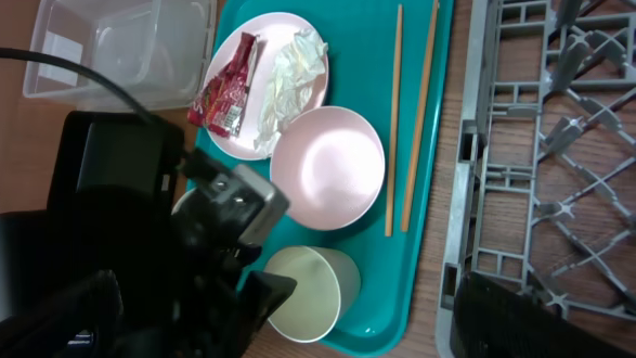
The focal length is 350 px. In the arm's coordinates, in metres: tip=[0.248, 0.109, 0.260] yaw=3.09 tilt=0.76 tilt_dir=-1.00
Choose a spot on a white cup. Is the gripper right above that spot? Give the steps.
White cup: at (324, 271)
Where the gripper would land: (427, 242)
Error right in the picture ~ -0.074 m
Error up in the picture ~ -0.023 m
Picture right, in the arm's axes = (cos(yaw), sin(yaw)) = (cos(3.09), sin(3.09)) = (-0.999, 0.052)
Picture up, in the arm's axes = (-sin(yaw), cos(yaw)) = (-0.052, -0.999)
Move = error right * picture right + error up * picture up = -0.074 * (-0.999, 0.052) + (-0.023) * (-0.052, -0.999) = (0.075, 0.019) m
Target = tip + move = (0.248, 0.109) + (0.075, 0.019) = (0.323, 0.128) m
Distance to move = sqrt(0.075**2 + 0.019**2) = 0.077 m
Lined up (within 0.02 m)? 0.077 >= 0.02, so no
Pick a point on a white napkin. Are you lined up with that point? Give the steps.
White napkin: at (300, 66)
Where the gripper would land: (427, 242)
Error right in the picture ~ -0.116 m
Error up in the picture ~ 0.185 m
Picture right, in the arm's axes = (cos(yaw), sin(yaw)) = (cos(3.09), sin(3.09)) = (-0.999, 0.052)
Picture up, in the arm's axes = (-sin(yaw), cos(yaw)) = (-0.052, -0.999)
Move = error right * picture right + error up * picture up = -0.116 * (-0.999, 0.052) + 0.185 * (-0.052, -0.999) = (0.106, -0.191) m
Target = tip + move = (0.248, 0.109) + (0.106, -0.191) = (0.354, -0.082) m
Distance to move = sqrt(0.106**2 + (-0.191)**2) = 0.218 m
Lined up (within 0.02 m)? 0.218 >= 0.02, so no
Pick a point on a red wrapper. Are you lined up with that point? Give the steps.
Red wrapper: at (216, 113)
Where the gripper would land: (427, 242)
Error right in the picture ~ -0.244 m
Error up in the picture ~ 0.156 m
Picture right, in the arm's axes = (cos(yaw), sin(yaw)) = (cos(3.09), sin(3.09)) = (-0.999, 0.052)
Picture up, in the arm's axes = (-sin(yaw), cos(yaw)) = (-0.052, -0.999)
Move = error right * picture right + error up * picture up = -0.244 * (-0.999, 0.052) + 0.156 * (-0.052, -0.999) = (0.236, -0.169) m
Target = tip + move = (0.248, 0.109) + (0.236, -0.169) = (0.484, -0.060) m
Distance to move = sqrt(0.236**2 + (-0.169)**2) = 0.290 m
Lined up (within 0.02 m)? 0.290 >= 0.02, so no
